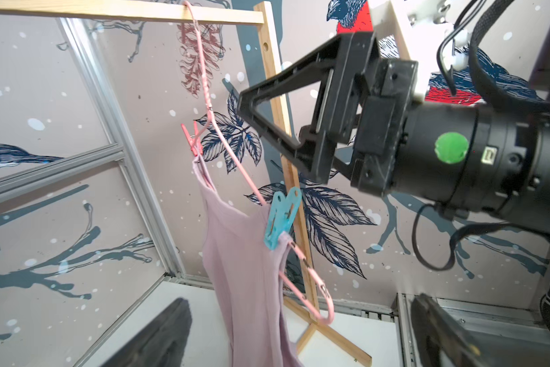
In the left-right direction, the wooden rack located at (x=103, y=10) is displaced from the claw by 15.0 centimetres left.
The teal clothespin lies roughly 8.3 centimetres from the fingertips.
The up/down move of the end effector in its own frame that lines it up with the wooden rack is 11.8 centimetres up.
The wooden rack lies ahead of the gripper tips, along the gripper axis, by 14.9 centimetres.
